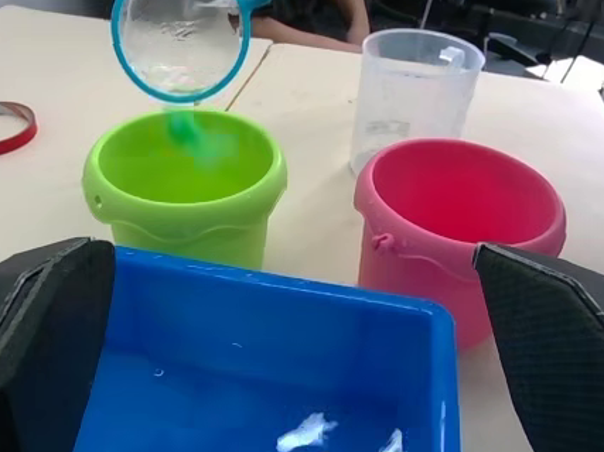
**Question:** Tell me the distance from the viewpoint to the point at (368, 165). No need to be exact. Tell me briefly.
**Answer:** About 31 centimeters from the camera.

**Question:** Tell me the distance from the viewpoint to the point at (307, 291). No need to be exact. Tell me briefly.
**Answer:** About 25 centimeters from the camera.

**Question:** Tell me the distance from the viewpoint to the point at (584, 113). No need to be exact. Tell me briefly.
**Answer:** About 63 centimeters from the camera.

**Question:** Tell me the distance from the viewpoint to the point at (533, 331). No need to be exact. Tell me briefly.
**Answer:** About 8 centimeters from the camera.

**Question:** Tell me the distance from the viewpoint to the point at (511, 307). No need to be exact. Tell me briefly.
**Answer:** About 9 centimeters from the camera.

